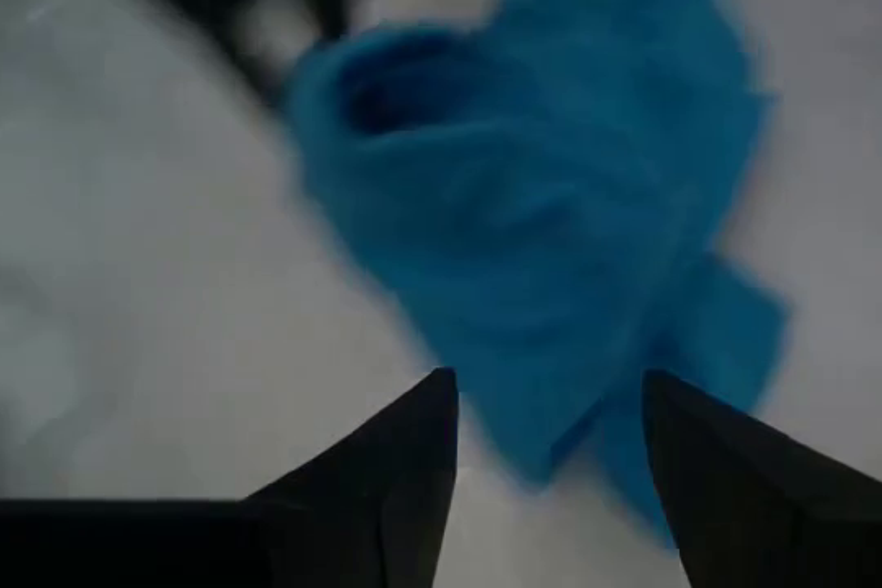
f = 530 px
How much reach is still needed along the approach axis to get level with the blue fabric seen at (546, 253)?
0.080 m
